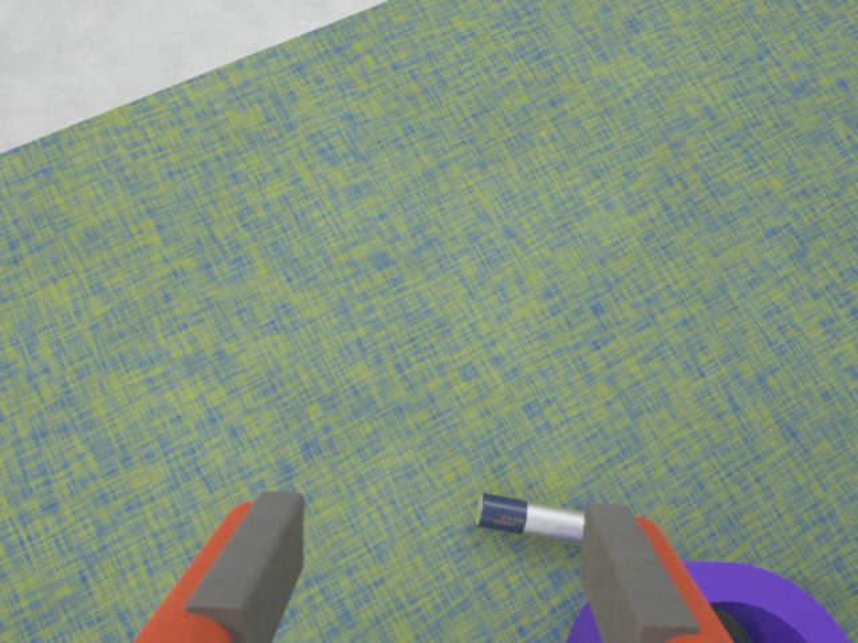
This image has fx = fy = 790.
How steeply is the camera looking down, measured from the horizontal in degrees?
73°
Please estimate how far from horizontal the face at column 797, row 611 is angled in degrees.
0°
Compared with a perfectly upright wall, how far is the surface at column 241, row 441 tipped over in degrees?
90°
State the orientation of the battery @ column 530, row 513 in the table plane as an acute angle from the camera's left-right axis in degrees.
10°
